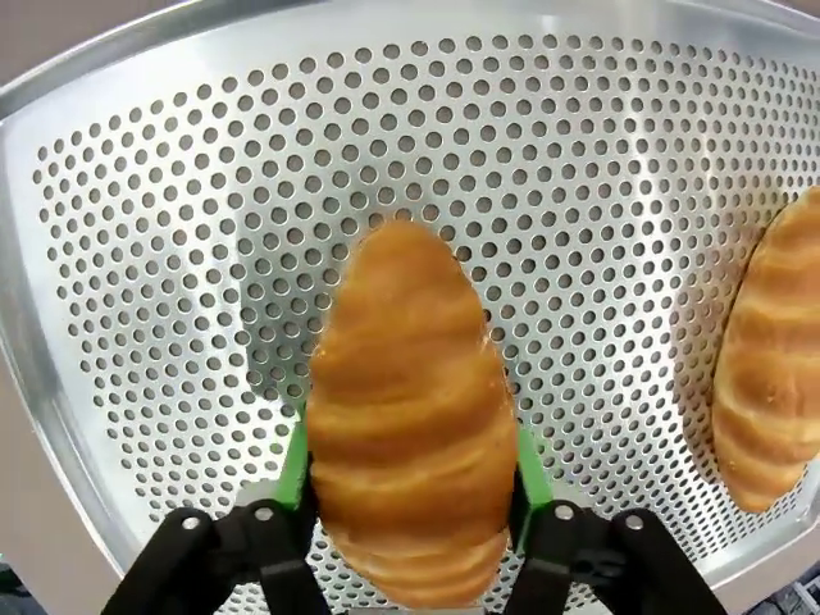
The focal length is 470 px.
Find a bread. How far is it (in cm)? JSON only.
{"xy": [411, 417], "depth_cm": 11.3}
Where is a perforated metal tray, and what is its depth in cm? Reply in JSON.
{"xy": [602, 156], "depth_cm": 13.4}
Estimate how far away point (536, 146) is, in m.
0.13
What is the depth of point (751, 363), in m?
0.14
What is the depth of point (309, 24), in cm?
11.4
